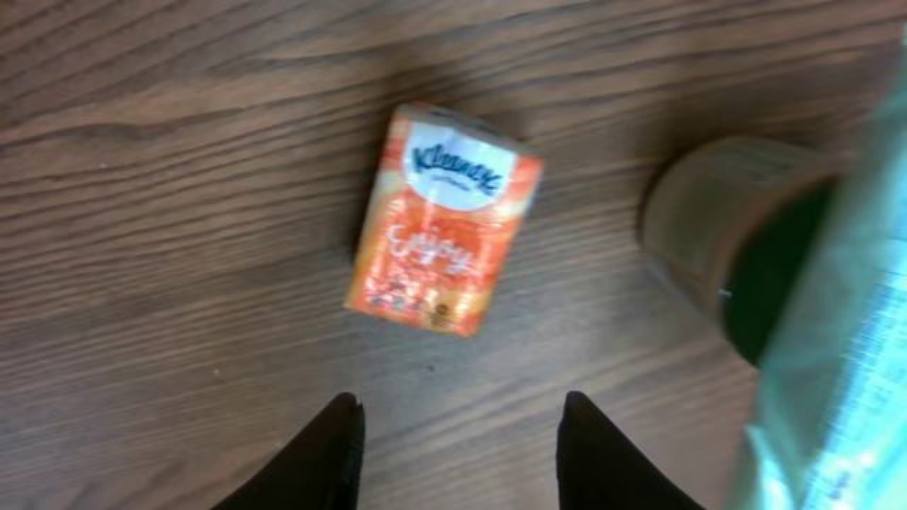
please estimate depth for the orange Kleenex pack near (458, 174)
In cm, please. around 14.8 cm
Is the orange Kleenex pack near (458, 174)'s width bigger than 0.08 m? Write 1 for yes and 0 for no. 0
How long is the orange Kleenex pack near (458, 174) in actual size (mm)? around 78 mm
